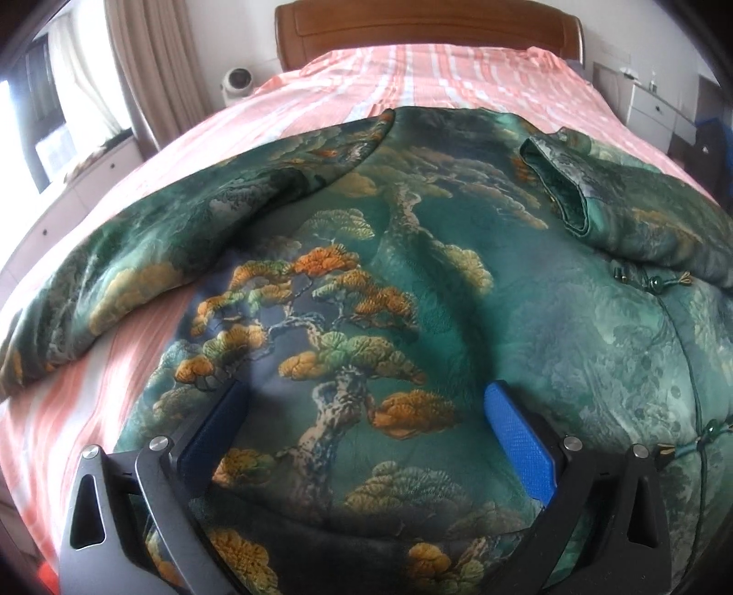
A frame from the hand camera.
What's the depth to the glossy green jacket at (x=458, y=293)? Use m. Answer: 0.109 m.
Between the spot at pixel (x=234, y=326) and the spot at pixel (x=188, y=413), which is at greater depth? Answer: The spot at pixel (x=234, y=326).
